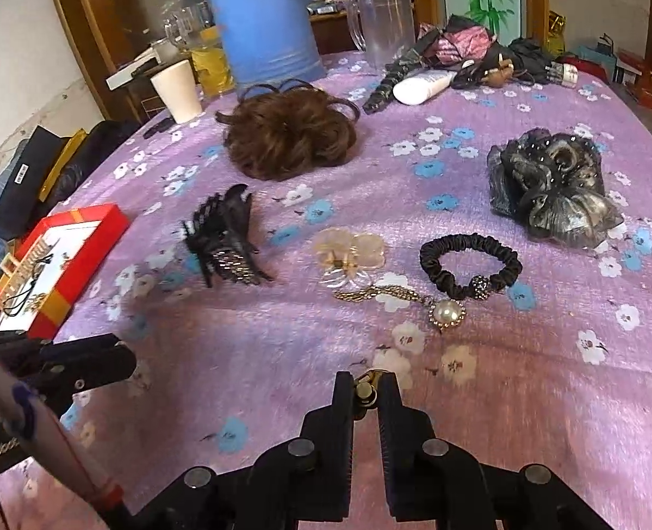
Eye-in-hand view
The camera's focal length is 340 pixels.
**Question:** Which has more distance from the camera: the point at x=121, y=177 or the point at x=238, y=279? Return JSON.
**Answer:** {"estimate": "point at x=121, y=177"}

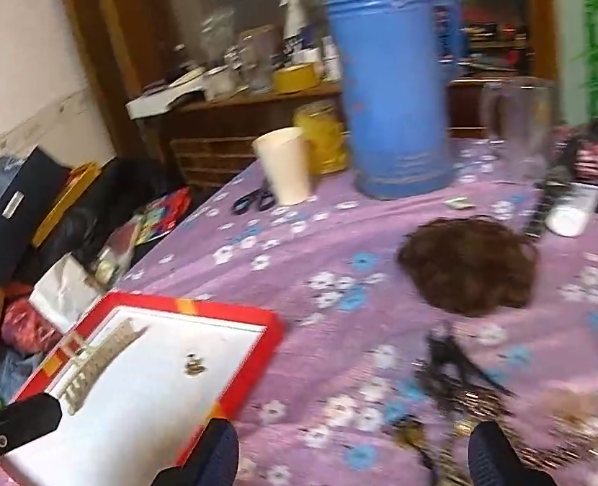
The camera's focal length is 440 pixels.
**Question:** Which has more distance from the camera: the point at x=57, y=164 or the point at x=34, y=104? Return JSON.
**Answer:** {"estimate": "point at x=34, y=104"}

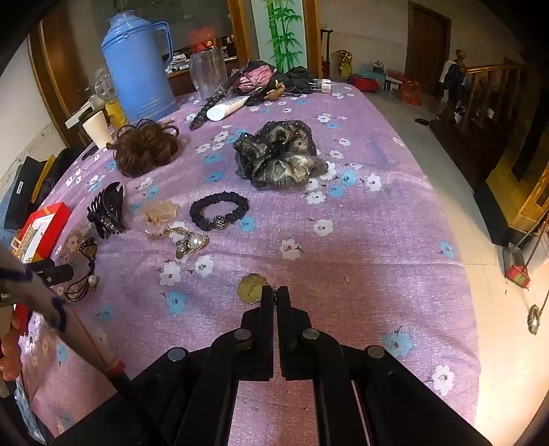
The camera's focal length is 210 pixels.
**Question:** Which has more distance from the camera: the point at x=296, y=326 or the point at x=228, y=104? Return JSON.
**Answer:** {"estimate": "point at x=228, y=104"}

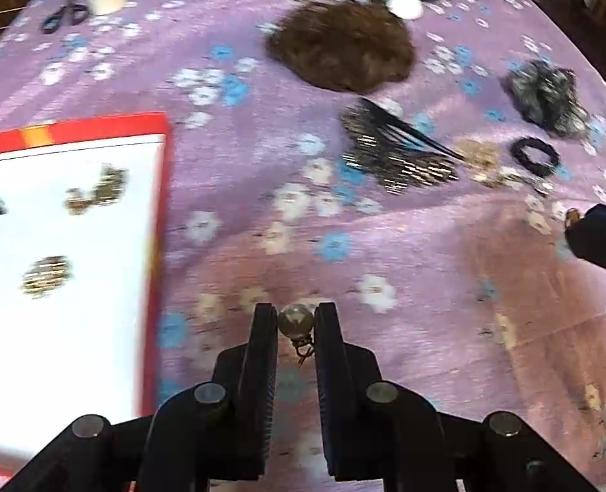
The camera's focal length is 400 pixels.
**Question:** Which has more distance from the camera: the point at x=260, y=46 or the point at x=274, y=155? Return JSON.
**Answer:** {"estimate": "point at x=260, y=46"}

